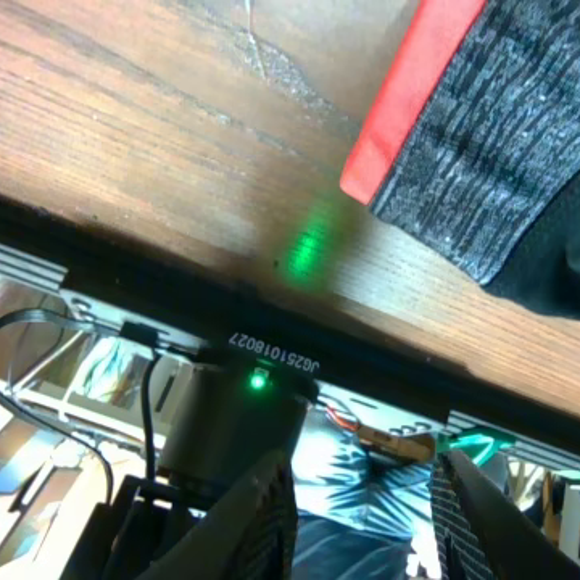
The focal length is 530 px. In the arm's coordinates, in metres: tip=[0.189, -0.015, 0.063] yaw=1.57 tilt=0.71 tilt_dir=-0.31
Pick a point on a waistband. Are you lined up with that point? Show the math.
Waistband: at (521, 147)
Spot straight below the gripper: (434, 184)
Error right in the image: about 0.016 m
Error up in the image: about 0.013 m
Image right, in the arm's axes = (cos(yaw), sin(yaw)) = (cos(1.57), sin(1.57)) = (0.001, 1.000)
Image up, in the arm's axes = (-sin(yaw), cos(yaw)) = (-1.000, 0.001)
Move = error right * image right + error up * image up = 0.016 * (0.001, 1.000) + 0.013 * (-1.000, 0.001) = (-0.013, 0.016) m
Goal = tip + move = (0.189, -0.015) + (-0.013, 0.016) = (0.176, 0.001) m
Distance to move = sqrt((-0.013)^2 + 0.016^2) = 0.021 m
Lined up (within 0.02 m)? 0.021 >= 0.02, so no
